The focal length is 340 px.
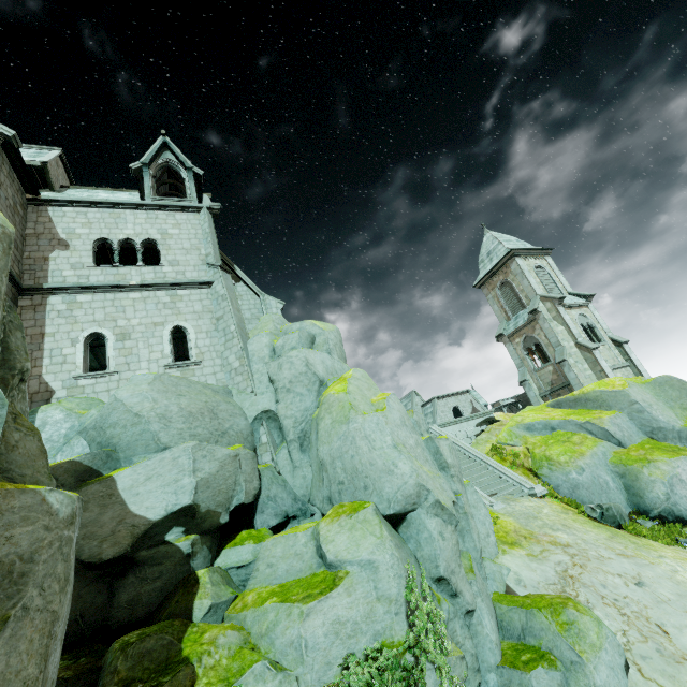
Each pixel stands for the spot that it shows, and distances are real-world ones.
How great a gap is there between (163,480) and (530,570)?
37.1ft

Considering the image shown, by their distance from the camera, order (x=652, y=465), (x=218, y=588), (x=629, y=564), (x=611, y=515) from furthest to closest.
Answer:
(x=652, y=465), (x=611, y=515), (x=629, y=564), (x=218, y=588)

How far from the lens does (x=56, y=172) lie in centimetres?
2139

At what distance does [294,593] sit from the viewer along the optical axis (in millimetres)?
7363

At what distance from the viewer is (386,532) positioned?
8195mm

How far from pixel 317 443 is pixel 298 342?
5.02 metres

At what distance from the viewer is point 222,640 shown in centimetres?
671

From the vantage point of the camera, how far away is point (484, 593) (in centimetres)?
946

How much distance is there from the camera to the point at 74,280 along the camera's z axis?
15039 mm

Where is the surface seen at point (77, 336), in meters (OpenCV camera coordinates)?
(-10.80, -0.28, 13.97)

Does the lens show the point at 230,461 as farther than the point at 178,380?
No

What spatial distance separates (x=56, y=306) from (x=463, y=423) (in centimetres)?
2296

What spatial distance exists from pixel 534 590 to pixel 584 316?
26.6 m

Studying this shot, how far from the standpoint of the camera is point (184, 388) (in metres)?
11.9

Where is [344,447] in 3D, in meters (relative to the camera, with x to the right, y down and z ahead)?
(0.02, 2.97, 9.84)

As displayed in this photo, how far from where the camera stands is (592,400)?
21.0 m

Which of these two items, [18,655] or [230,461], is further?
[230,461]

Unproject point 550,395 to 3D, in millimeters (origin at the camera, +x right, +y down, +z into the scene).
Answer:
(17718, 4464, 29453)

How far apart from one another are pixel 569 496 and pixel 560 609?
9.57 metres

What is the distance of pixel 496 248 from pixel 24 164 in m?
35.1

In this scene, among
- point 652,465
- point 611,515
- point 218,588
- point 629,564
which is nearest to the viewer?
point 218,588

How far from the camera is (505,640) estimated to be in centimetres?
928

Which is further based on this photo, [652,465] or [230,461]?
[652,465]
